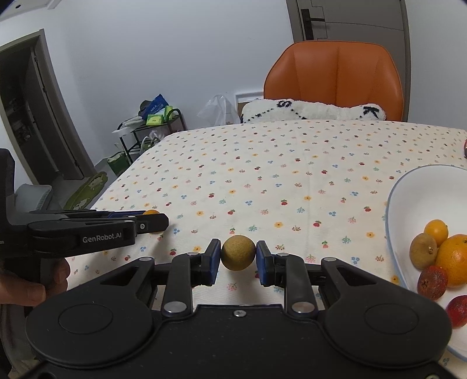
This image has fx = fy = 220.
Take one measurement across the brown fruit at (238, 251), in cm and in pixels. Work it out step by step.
True span: about 2.3 cm
Opposite edges: (233, 270), (243, 235)
Span in pixels = sqrt((243 - 233)^2 + (270 - 235)^2) = 36 px
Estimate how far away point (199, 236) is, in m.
0.21
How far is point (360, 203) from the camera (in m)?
0.20
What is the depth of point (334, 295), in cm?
6.7
